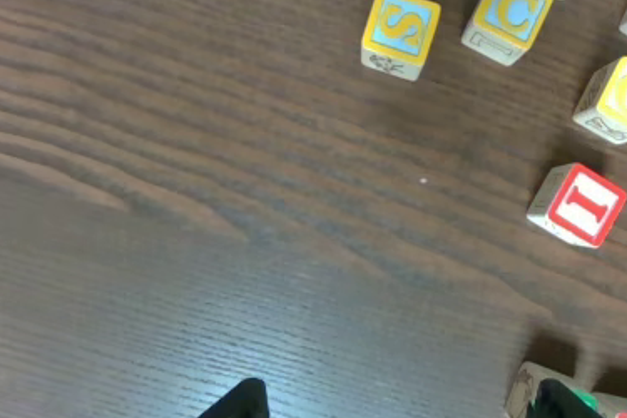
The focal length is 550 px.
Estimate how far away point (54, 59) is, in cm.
26.3
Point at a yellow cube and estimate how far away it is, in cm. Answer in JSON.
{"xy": [403, 17], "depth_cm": 24.5}
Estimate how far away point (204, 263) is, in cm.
27.0
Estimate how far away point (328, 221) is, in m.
0.274
